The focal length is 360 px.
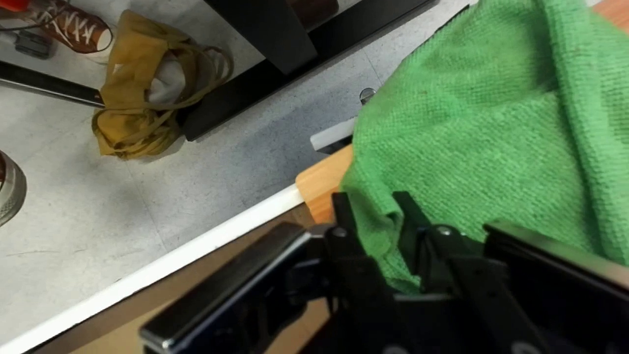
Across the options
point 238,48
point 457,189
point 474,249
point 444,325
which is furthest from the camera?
point 238,48

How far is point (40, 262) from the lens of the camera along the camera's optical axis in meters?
0.902

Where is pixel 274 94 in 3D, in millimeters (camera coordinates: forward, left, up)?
(768, 86, 178)

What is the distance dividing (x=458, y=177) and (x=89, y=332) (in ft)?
1.083

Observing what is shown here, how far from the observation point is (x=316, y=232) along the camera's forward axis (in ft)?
0.413

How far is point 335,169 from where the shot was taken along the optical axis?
192 mm

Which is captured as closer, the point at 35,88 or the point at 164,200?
the point at 35,88

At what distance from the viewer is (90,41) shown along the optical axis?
0.779 metres

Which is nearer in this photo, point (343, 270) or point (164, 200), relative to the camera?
point (343, 270)

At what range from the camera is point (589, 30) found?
0.146m

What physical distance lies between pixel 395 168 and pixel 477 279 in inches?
3.11

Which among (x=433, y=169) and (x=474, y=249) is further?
(x=433, y=169)

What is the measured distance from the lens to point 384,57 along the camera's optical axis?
72.2 centimetres

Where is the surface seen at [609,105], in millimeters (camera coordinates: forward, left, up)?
(143, -117, 29)

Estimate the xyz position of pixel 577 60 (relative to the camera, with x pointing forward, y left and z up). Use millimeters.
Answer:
(144, -105, 47)

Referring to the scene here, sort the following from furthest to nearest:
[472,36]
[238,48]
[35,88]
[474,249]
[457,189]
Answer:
[238,48] → [35,88] → [472,36] → [457,189] → [474,249]

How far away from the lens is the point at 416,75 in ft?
0.604

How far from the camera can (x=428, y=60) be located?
7.51 inches

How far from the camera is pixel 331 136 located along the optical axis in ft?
0.689

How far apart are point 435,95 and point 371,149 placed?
0.129ft

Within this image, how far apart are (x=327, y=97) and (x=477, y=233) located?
624 mm

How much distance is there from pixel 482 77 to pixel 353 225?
9.7 centimetres

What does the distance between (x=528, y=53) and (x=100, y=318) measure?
0.329m
